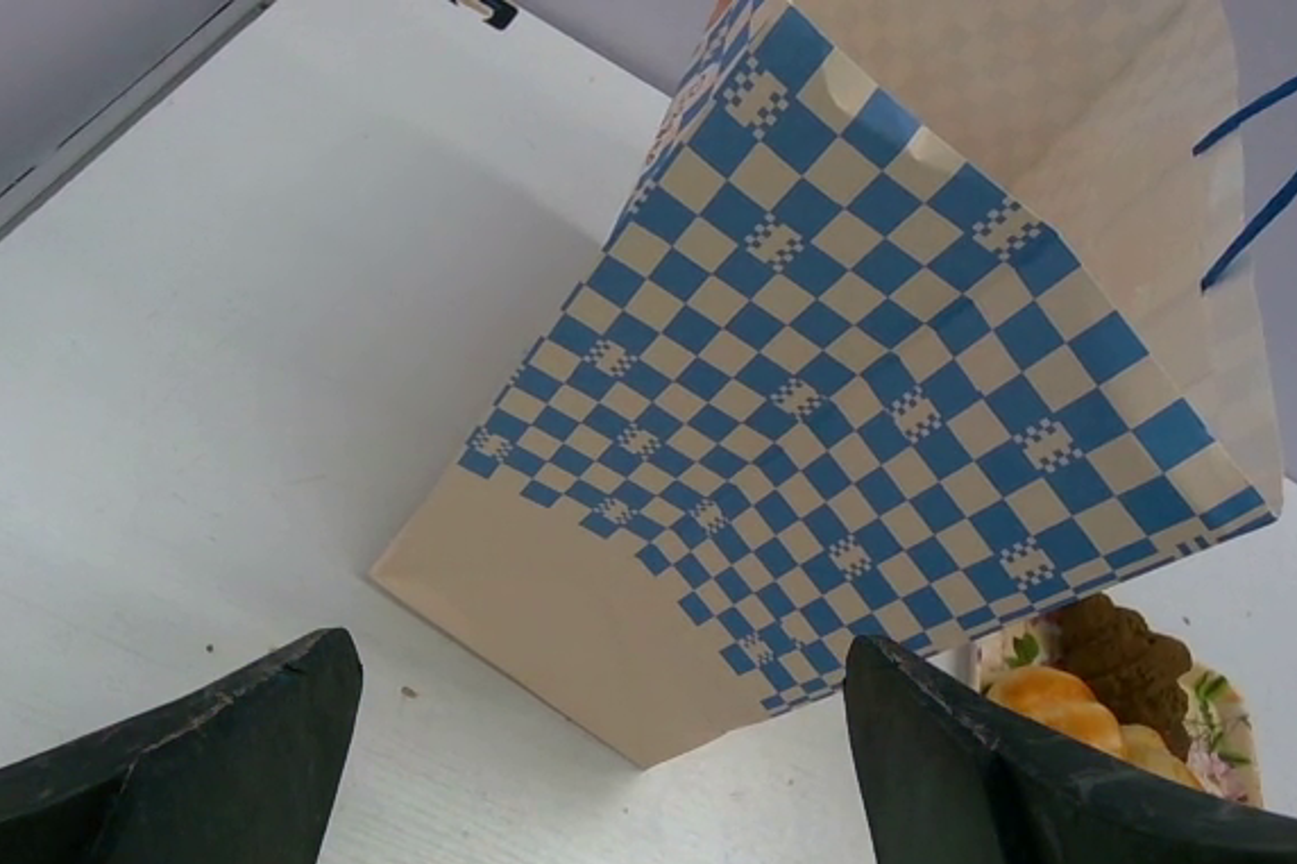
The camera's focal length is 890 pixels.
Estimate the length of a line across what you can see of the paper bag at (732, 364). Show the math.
True span ≈ 26.1 cm
Endpoints: (438, 480), (1232, 170)
Span in the image = sqrt((1232 - 438)^2 + (480 - 170)^2) = 852 px
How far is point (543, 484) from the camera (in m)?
0.28
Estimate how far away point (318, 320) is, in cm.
44.1
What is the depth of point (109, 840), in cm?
8.0
